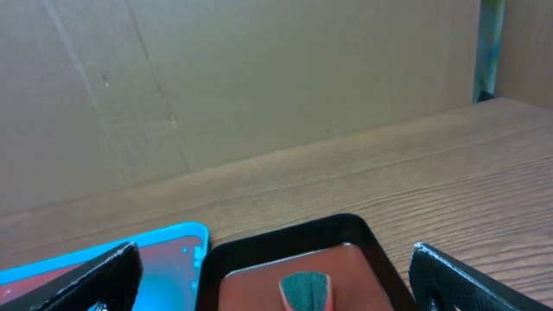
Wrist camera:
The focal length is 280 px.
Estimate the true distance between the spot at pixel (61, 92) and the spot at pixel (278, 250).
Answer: Approximately 55.2 cm.
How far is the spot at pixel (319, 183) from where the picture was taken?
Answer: Roughly 47.5 cm from the viewpoint.
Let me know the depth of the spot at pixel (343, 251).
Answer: It's roughly 32.4 cm from the lens.
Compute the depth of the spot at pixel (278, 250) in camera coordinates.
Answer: Maybe 33.1 cm.
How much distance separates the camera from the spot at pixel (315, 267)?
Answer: 31.3 cm or so.
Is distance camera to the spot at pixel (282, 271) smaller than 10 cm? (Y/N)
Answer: N
